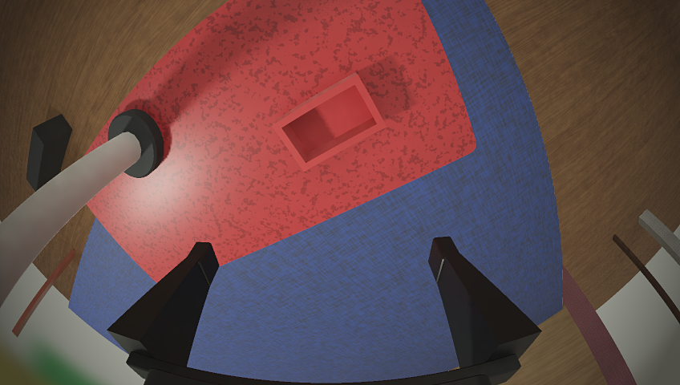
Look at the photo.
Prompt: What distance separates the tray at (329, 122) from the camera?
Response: About 0.272 metres

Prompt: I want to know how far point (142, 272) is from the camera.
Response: About 0.402 metres

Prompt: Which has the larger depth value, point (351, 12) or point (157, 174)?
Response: Point (157, 174)

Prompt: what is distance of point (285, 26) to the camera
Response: About 0.223 metres

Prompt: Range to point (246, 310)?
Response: About 0.441 metres

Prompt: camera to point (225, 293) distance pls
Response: About 0.419 metres

